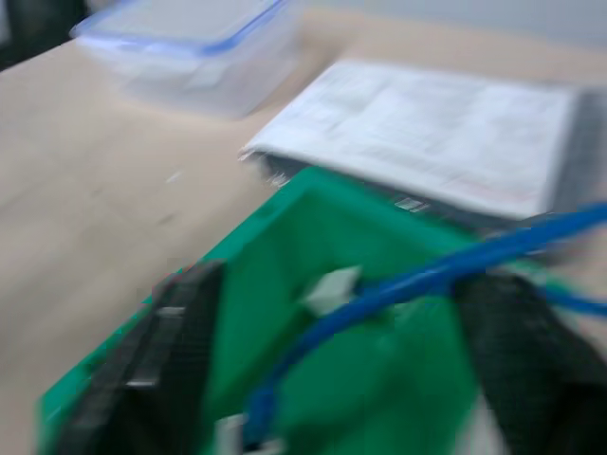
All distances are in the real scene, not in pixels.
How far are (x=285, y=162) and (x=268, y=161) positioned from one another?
0.018m

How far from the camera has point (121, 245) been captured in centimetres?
26.9

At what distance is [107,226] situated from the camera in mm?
285

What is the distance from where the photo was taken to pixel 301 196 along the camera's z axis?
0.178 m

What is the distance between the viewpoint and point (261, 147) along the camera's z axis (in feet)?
0.892

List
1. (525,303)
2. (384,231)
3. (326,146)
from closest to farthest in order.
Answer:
(525,303)
(384,231)
(326,146)

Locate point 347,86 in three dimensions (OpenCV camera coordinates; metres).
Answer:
(0.042, -0.117, 0.312)

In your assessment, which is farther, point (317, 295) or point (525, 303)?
point (317, 295)

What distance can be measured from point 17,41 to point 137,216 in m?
0.833

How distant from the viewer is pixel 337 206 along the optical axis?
0.176 metres

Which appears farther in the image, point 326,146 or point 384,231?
point 326,146

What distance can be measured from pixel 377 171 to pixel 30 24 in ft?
3.162

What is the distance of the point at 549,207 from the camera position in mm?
197

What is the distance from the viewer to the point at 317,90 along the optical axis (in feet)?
1.029

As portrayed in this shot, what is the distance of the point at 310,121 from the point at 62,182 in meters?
0.231

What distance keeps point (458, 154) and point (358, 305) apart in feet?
0.596

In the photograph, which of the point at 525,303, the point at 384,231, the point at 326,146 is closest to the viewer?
the point at 525,303

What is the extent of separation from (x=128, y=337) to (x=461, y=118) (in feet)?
0.854

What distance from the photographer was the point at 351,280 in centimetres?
18.3

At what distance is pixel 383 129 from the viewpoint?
0.862 ft

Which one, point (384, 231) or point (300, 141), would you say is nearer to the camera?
point (384, 231)

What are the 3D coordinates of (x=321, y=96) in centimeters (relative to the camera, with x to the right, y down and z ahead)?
(2.0, -10.8, 30.7)

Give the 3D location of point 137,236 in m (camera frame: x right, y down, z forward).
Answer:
(-0.116, 0.007, 0.271)
